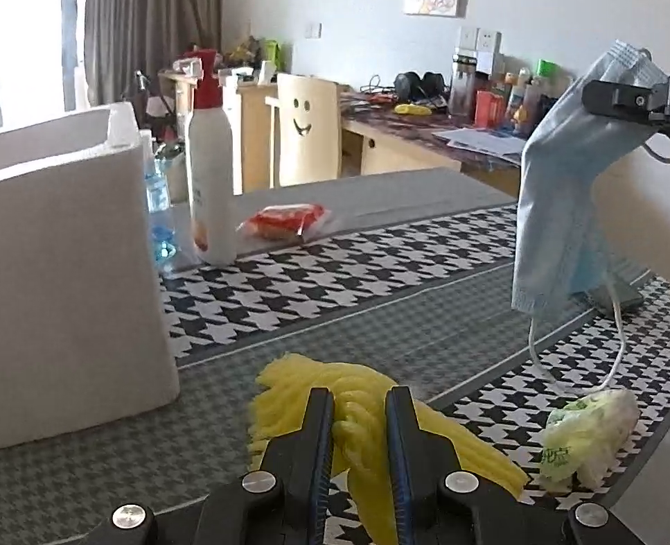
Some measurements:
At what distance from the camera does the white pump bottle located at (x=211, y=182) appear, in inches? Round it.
14 in
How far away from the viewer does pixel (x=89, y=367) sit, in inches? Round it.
8 in
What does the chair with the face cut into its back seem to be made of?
The chair seems to be made of pale wood.
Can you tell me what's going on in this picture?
A robot's gripper is closed around a yellow item over a houndstooth-patterned tabletop holding several household items, with a cluttered desk in the background.
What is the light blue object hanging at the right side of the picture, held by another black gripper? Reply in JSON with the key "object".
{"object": "disposable face mask"}
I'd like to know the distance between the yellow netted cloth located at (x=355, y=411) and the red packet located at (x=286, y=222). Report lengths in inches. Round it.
13 in
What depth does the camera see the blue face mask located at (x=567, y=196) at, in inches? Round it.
8 in
